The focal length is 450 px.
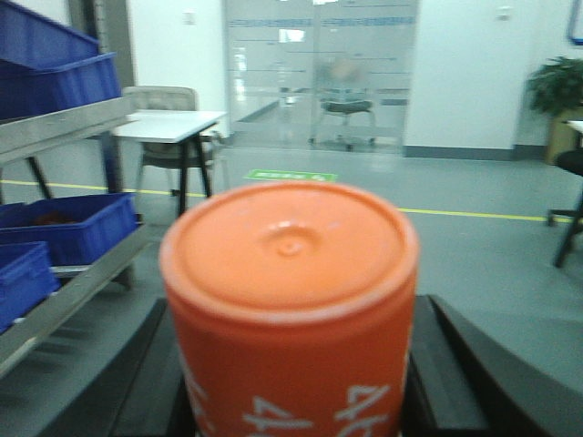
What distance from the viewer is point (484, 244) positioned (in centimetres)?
263.7

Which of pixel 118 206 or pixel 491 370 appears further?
pixel 118 206

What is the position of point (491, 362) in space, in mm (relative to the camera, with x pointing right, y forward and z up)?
(34, 78, -28)

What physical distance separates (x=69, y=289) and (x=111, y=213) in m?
0.379

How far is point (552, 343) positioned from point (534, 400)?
205.1cm

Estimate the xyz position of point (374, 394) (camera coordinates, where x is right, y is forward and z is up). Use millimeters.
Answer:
(14, 77, -33)

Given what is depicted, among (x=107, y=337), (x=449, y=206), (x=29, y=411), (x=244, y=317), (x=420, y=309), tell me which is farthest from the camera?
(x=449, y=206)

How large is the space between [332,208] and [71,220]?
210.3cm

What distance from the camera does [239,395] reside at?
75mm

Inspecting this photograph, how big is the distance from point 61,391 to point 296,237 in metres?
1.791

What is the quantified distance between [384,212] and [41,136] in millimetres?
1434

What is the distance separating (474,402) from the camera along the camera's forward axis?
0.078m

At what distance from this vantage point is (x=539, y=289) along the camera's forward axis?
2.175 metres

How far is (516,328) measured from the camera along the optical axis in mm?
1882

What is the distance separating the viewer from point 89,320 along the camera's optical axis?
1.962 m

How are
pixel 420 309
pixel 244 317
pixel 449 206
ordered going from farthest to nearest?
pixel 449 206
pixel 420 309
pixel 244 317

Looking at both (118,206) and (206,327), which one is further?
(118,206)

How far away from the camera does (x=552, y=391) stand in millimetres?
71

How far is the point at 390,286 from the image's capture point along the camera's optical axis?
0.239 ft

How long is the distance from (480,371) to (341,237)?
0.107 ft

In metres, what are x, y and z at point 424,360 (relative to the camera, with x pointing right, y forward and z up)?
(0.025, 0.087, -0.030)

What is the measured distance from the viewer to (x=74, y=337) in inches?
72.91

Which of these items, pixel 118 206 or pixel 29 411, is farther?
pixel 118 206
